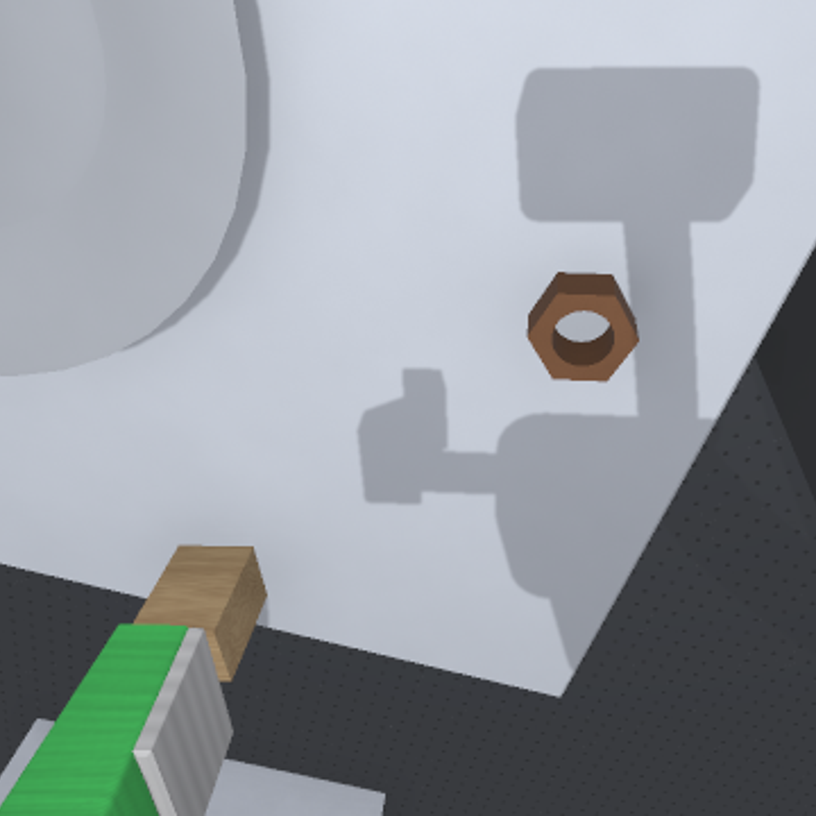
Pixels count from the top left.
measured fingertip distance to the nut seen at (588, 352): 7 inches
sideways alignment to the plate seen at (32, 189): Left 6 inches
the block seen at (209, 599) lateral side vs the fingertips: Left
the surface at (574, 132) L/R of the gripper: Right
the plate seen at (32, 189) ahead of fingertips along the gripper's axis: 7 inches
distance from fingertips to the surface at (479, 273): 7 inches
